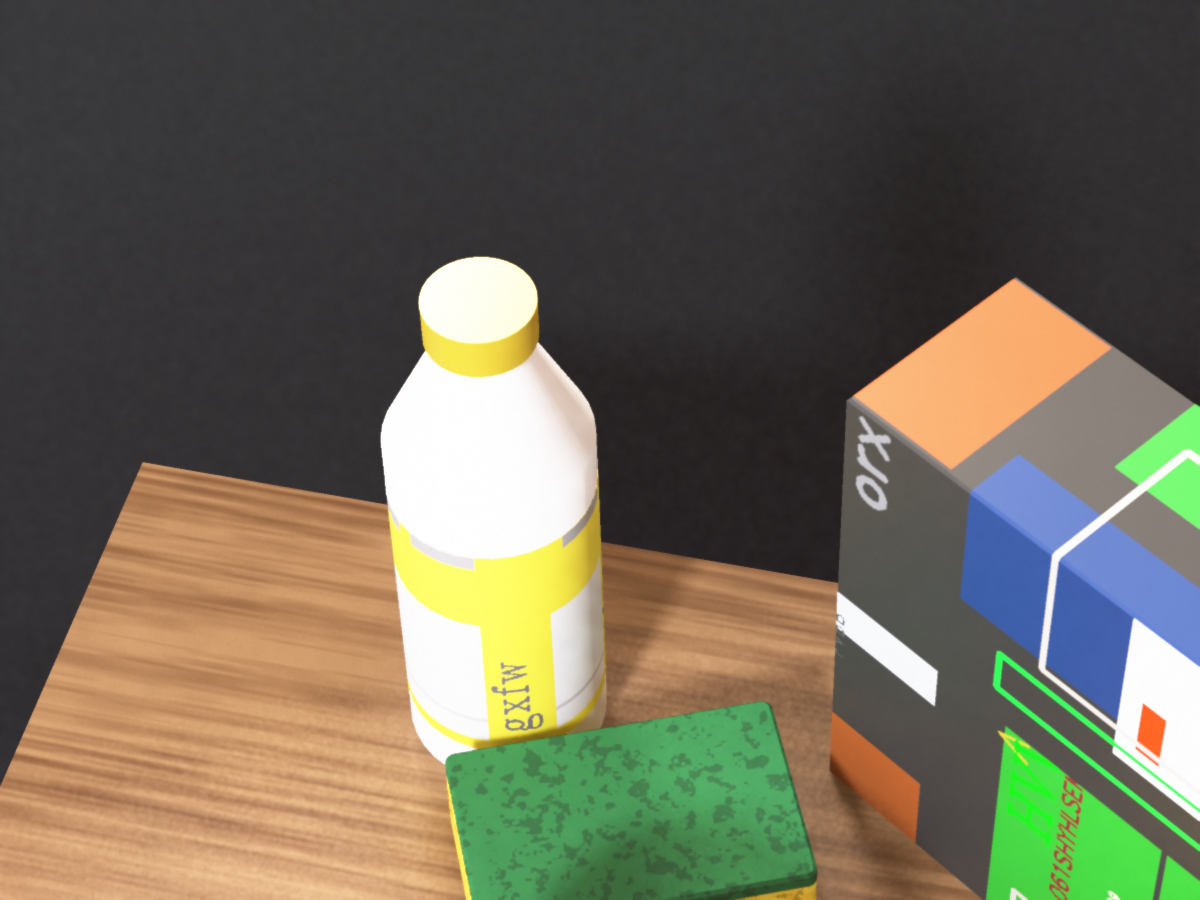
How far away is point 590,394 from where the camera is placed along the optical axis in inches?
52.37

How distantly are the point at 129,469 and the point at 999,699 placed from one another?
0.537m

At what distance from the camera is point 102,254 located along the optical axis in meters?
1.212

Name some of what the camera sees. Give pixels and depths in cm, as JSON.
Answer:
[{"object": "bottle", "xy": [494, 522], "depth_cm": 86.2}]

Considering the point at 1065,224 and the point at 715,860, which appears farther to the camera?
the point at 1065,224

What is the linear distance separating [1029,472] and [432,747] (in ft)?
0.738

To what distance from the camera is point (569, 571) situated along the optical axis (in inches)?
35.06

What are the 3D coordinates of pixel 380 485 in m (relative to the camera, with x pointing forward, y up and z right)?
(1.342, -0.014, -0.089)

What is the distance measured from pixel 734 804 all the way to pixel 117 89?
1.286ft

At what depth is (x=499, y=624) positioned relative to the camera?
0.894 metres

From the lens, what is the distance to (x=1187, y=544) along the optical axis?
79.4 cm

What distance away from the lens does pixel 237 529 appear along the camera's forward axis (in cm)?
101.4

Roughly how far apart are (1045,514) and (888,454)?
46 millimetres

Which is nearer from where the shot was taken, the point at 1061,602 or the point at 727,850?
the point at 1061,602

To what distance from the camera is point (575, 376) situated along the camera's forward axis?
132.0 centimetres

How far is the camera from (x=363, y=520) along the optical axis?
1.015 m

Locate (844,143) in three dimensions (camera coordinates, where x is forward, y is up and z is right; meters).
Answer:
(1.257, 0.116, 0.093)

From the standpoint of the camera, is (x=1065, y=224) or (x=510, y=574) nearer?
(x=510, y=574)
